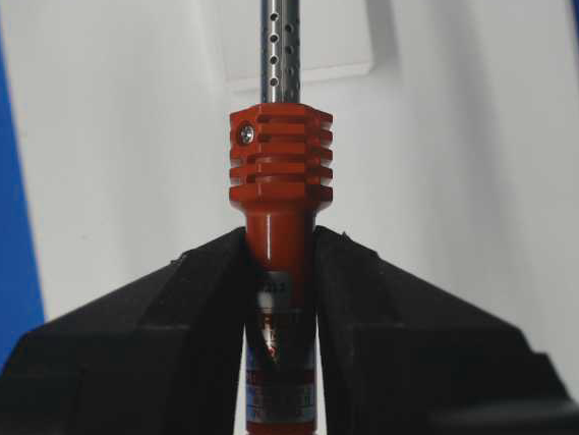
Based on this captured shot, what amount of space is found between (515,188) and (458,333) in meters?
0.194

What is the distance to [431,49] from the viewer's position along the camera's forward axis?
0.261 metres

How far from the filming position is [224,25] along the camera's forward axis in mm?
246

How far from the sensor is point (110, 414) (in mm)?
67

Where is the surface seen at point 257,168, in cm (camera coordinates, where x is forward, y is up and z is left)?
(14.5, 1.1, 0.7)

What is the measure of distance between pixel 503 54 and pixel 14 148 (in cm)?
19.5

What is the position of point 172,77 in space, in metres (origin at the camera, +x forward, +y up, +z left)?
(0.257, 0.054, 0.045)

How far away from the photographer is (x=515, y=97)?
0.261 m

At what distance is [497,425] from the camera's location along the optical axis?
0.214ft

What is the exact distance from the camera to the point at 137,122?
10.05 inches

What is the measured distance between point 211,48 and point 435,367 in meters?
0.207

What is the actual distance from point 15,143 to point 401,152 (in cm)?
15.1

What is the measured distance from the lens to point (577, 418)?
2.60 inches

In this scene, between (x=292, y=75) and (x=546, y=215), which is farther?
(x=546, y=215)

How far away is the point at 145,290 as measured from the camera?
0.326ft

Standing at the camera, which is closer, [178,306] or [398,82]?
[178,306]

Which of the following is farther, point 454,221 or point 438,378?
point 454,221

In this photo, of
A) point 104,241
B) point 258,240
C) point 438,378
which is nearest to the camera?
point 438,378

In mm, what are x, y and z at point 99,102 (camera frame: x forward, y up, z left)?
(255, 44, 73)

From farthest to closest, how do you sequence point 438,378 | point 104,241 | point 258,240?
point 104,241, point 258,240, point 438,378

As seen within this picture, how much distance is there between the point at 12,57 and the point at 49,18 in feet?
0.068

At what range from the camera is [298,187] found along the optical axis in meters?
0.144

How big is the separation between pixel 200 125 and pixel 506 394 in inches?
7.94
